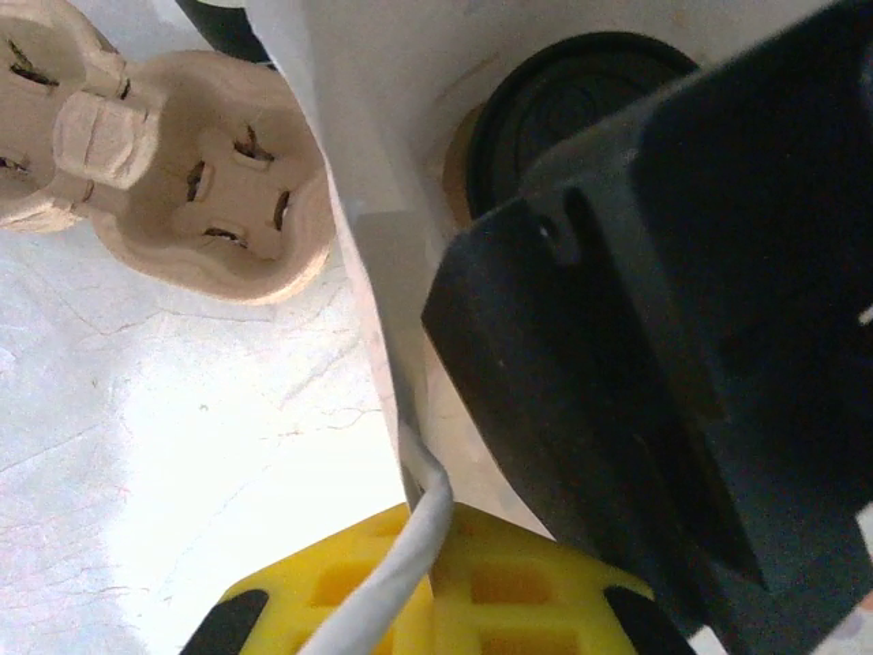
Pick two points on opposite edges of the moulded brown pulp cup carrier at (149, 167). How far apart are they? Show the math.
Actual span ~ 9.8 cm
Edges: (120, 259), (188, 51)
Apparent span = sqrt((188 - 120)**2 + (259 - 51)**2) = 219 px
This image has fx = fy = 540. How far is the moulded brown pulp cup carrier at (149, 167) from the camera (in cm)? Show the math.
Distance = focal length * actual span / apparent span = 540 * 9.8 / 219 = 24.2 cm
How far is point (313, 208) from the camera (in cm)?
26.6
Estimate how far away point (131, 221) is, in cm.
23.8
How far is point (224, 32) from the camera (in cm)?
24.5
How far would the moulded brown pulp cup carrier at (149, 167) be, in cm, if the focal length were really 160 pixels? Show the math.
Distance = focal length * actual span / apparent span = 160 * 9.8 / 219 = 7.2 cm
